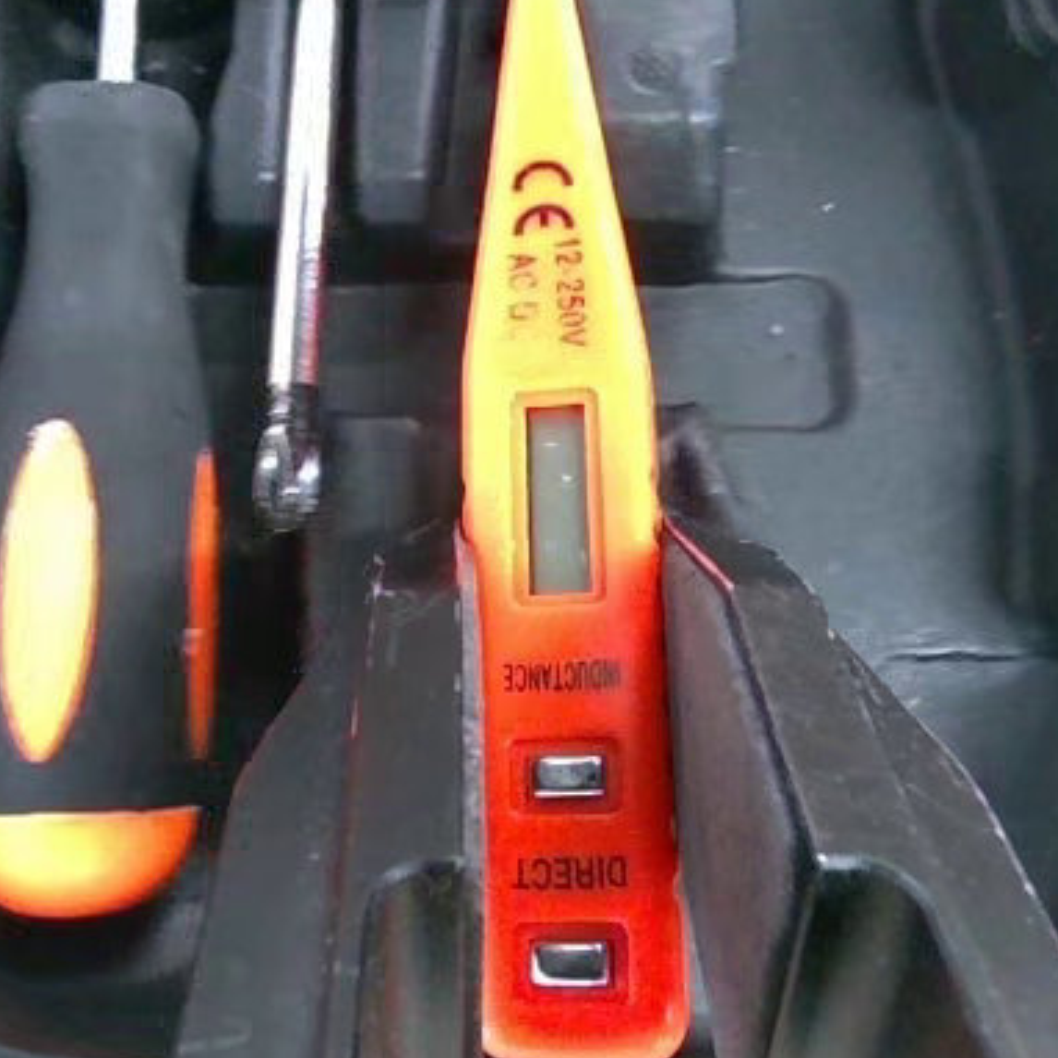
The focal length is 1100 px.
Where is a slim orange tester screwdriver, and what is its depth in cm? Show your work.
Position in the image: (558, 524)
Edges: (463, 455), (654, 448)
Span in the image = sqrt((654 - 463)^2 + (455 - 448)^2) = 191 px
Actual span: about 1.6 cm
Distance from the camera = focal length * actual span / span in the image = 1100 * 1.6 / 191 = 9.2 cm
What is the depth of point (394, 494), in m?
0.109
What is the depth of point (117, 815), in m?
0.097
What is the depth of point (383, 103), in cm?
11.7
